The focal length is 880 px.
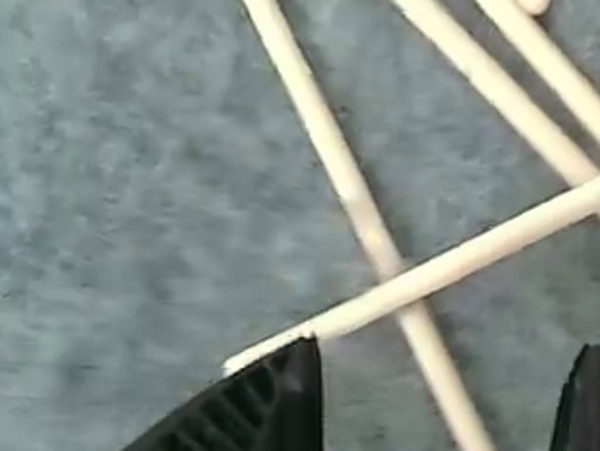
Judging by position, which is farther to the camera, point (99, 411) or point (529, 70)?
point (99, 411)

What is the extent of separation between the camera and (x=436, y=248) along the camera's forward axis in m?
0.183

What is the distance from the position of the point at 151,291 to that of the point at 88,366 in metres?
0.025

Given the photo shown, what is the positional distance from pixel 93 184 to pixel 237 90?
0.040 meters

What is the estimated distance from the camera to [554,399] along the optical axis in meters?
0.181

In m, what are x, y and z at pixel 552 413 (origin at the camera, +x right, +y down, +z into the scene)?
(0.053, 0.039, 0.181)

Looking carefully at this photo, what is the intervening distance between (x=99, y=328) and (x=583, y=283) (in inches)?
4.27

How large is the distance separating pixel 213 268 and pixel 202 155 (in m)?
0.025

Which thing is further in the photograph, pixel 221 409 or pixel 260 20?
pixel 260 20

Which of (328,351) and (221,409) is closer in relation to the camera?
(221,409)

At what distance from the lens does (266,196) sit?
0.192m

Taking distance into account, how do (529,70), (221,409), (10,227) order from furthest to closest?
(10,227) > (529,70) > (221,409)

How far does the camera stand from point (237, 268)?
0.195 meters

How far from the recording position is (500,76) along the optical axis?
0.173 metres

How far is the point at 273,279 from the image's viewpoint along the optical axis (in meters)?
0.193

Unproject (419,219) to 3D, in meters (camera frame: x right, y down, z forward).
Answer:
(0.025, -0.001, 0.184)

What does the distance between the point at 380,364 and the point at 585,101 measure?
70 mm

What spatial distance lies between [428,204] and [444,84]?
0.082 feet

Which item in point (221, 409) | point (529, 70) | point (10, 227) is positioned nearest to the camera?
point (221, 409)

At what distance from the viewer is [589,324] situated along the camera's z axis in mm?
177

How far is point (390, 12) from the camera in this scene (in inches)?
7.05

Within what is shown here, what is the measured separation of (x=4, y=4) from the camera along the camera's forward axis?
0.200 meters

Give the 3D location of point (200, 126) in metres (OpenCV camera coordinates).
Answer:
(-0.022, -0.021, 0.193)
